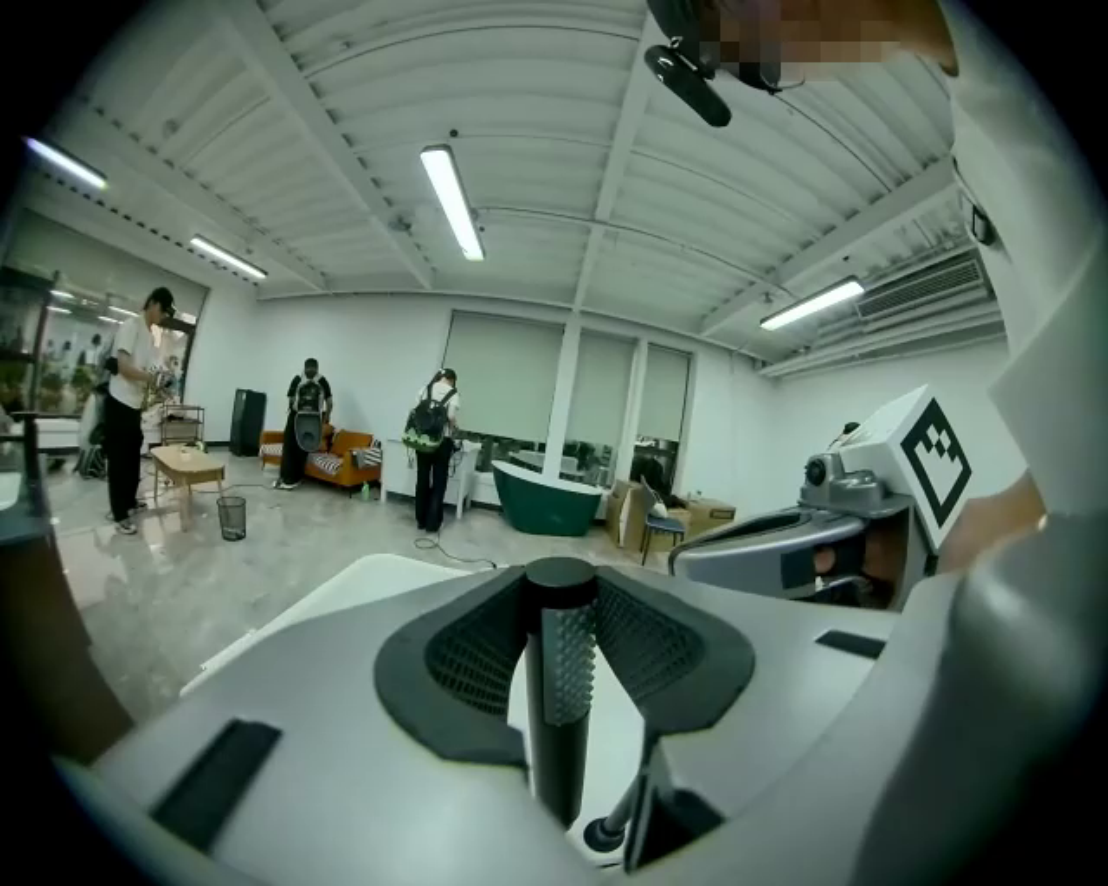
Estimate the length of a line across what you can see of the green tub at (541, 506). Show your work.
True span: about 102.8 cm
Edges: (497, 492), (592, 518)
Span in pixels = sqrt((592 - 497)^2 + (518 - 492)^2) = 98 px
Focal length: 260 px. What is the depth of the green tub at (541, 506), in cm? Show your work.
Distance = focal length * true span / span in pixels = 260 * 102.8 / 98 = 272.7 cm
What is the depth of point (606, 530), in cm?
299.3
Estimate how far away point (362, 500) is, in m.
2.42
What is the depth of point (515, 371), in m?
3.25
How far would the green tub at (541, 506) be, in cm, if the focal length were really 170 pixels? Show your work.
Distance = focal length * true span / span in pixels = 170 * 102.8 / 98 = 178.3 cm
